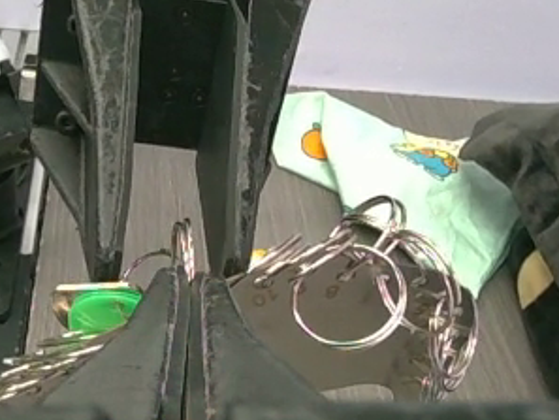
Query: For this image, determine the depth of point (111, 213). I need it in inches.
Result: 6.6 in
Query: which of point (47, 2) and point (335, 177) does the camera see from farther away
Result: point (335, 177)
Query: distance from camera to point (287, 53), in inches?
Result: 7.6 in
Query: Let me know the depth of point (157, 78). I need it in inches.
Result: 8.7 in
Query: Which is the more faraway one, point (307, 85) or point (375, 181)?
Result: point (307, 85)
Query: Measure the straight-line distance from point (111, 213) to point (375, 181). I need it in inches.
Result: 21.1 in
Query: I need the actual distance from point (157, 78) to point (47, 2), not the on-screen one. I need it in inches.
Result: 1.5 in
Query: Please compute the straight-line distance between point (307, 85) and point (287, 53). I need it in inches.
Result: 28.9 in
